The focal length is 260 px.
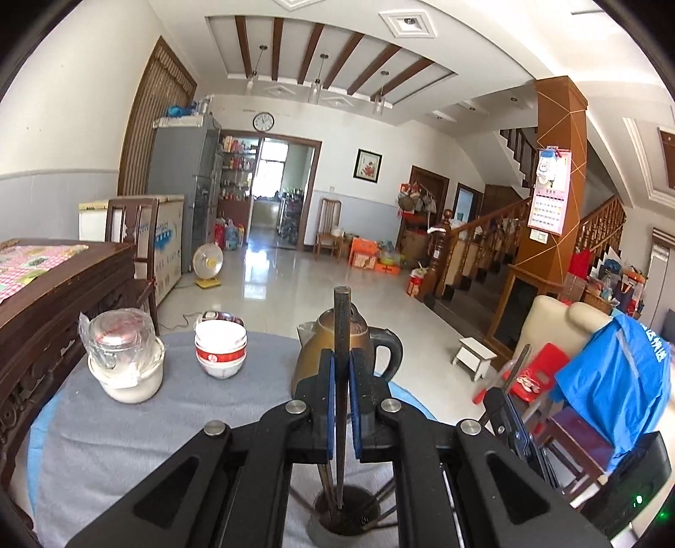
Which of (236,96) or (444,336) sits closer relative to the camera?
(444,336)

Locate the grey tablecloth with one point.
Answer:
[126, 442]

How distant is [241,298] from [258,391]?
195.5 centimetres

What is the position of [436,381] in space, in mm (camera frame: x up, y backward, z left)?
(-634, -1616, -690)

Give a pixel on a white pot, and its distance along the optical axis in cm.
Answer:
(125, 362), 32.6 cm

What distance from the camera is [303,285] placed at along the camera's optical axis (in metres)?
2.978

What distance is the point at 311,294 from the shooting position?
9.057 feet

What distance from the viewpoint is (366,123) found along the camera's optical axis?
3.967m

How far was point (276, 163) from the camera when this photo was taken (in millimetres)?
4156

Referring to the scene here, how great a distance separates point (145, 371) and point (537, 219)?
2358 mm

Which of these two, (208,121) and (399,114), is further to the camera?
(399,114)

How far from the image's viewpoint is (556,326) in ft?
3.929

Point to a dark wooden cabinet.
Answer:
(50,304)

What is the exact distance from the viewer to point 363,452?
0.065 meters

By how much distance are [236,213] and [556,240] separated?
434.6cm

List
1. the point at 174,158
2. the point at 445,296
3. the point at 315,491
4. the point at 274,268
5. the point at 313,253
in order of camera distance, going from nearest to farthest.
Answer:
the point at 315,491 < the point at 174,158 < the point at 445,296 < the point at 274,268 < the point at 313,253

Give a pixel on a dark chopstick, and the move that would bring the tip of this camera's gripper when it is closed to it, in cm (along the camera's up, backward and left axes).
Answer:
(341, 312), offset (2.5, 2.2, -0.2)

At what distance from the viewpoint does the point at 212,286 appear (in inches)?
94.76

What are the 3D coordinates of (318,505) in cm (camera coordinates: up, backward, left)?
(-25.2, -22.3, 2.1)

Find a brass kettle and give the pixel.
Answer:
(314,358)

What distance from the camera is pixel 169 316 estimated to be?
66.81 inches

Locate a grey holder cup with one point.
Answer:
(325, 531)

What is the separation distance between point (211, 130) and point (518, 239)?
4.266 metres
